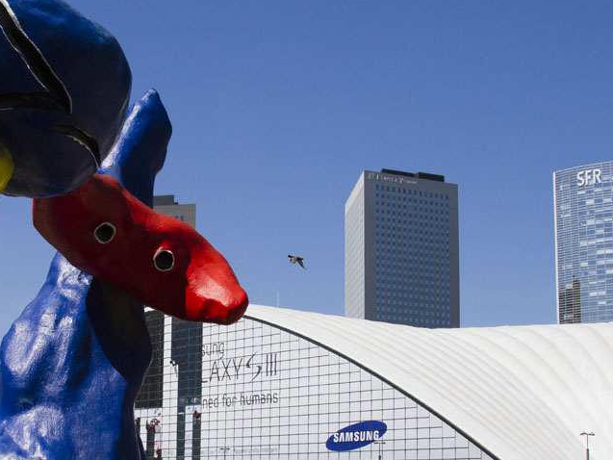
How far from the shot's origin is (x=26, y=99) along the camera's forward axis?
36.3 ft

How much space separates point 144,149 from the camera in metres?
17.3

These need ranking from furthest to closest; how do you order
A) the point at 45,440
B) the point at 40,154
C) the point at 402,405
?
the point at 402,405 > the point at 45,440 > the point at 40,154

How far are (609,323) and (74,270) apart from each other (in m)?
68.1

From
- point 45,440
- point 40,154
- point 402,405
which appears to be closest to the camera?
point 40,154

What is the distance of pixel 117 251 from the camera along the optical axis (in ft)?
49.0

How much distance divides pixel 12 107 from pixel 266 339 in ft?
217

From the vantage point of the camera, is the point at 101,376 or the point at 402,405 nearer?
the point at 101,376

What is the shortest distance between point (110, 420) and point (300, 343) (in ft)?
197

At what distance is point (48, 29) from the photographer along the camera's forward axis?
11.1 meters

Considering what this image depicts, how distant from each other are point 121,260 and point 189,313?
125cm

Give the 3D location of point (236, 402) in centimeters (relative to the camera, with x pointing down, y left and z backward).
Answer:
(1314, 532, -7864)

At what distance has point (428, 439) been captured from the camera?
66.3m

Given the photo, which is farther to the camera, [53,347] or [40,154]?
[53,347]

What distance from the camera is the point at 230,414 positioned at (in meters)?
79.2

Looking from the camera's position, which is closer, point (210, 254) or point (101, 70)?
point (101, 70)

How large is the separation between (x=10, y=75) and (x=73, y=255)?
14.6 feet

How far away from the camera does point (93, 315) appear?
1524cm

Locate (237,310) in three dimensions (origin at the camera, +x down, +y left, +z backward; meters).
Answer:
(1.16, 1.00, -14.95)

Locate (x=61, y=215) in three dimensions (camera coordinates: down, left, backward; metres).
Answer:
(-0.22, 3.47, -14.51)

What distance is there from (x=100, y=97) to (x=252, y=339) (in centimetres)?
6664

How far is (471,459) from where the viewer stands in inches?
2529

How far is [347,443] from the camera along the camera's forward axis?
71.3 meters
